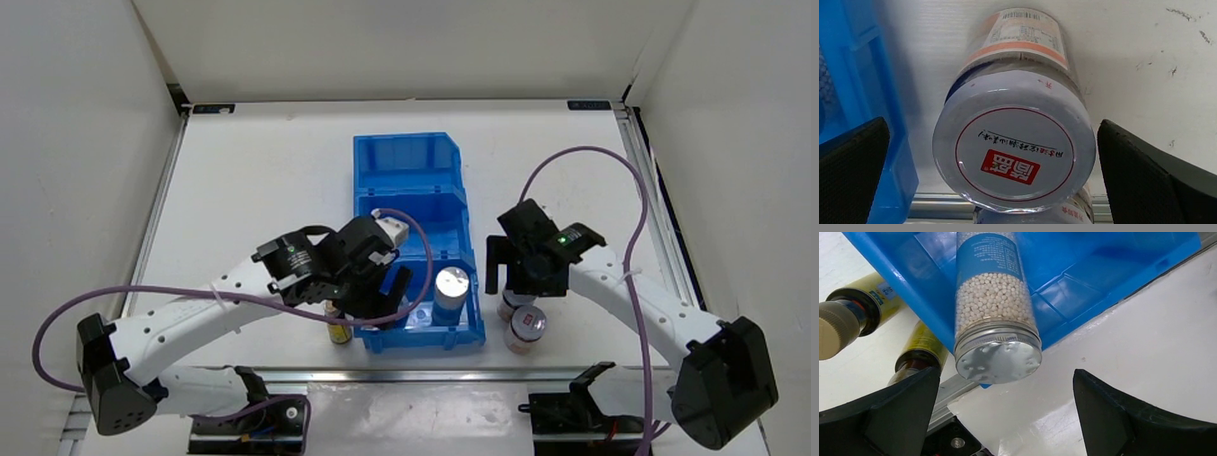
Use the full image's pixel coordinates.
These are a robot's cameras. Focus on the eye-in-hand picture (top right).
left/right distance from the fingertips to the white jar at x=1014, y=136
Answer: Right: 0.009 m.
